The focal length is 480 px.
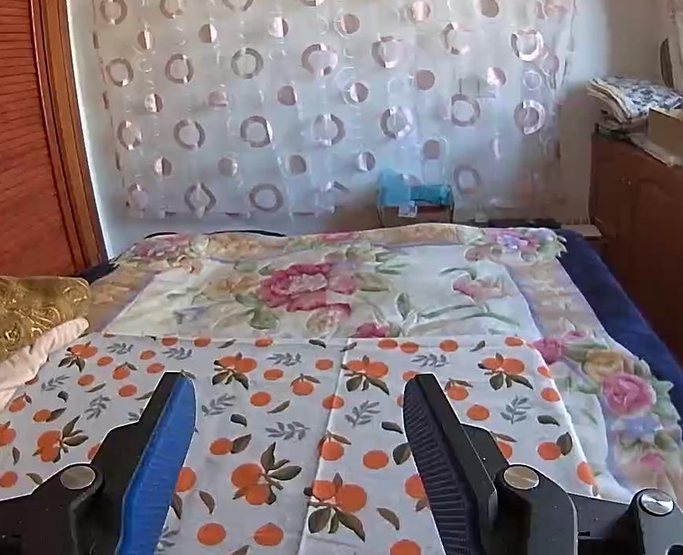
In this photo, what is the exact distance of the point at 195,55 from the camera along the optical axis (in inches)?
73.50

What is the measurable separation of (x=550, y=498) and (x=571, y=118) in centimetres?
219.9

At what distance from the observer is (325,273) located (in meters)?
1.24

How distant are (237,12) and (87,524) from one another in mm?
2113

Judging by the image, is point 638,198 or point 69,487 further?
point 638,198

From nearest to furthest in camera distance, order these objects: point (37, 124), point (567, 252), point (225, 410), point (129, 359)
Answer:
1. point (225, 410)
2. point (129, 359)
3. point (37, 124)
4. point (567, 252)

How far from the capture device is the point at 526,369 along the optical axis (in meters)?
0.43

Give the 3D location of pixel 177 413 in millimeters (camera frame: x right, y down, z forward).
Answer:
(-35, 30, 98)

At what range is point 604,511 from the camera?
0.232 ft

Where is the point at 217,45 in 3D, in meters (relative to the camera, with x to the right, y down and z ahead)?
(-0.517, -0.992, 1.851)

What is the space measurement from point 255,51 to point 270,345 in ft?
5.67

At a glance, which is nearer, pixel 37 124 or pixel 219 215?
pixel 37 124

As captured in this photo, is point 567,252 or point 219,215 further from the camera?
point 219,215

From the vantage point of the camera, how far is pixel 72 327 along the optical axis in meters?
0.51

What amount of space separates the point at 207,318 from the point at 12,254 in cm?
54.9

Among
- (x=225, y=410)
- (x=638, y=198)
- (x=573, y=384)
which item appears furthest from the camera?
(x=638, y=198)

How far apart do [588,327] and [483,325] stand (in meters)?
0.23

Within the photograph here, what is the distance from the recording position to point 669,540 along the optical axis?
0.186 ft

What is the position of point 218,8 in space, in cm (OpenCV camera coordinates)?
(-50.6, -114.1, 177.9)

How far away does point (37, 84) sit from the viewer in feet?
3.49

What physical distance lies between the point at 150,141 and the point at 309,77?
787 millimetres

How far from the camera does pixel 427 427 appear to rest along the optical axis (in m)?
0.10

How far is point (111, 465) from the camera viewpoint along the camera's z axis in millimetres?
77
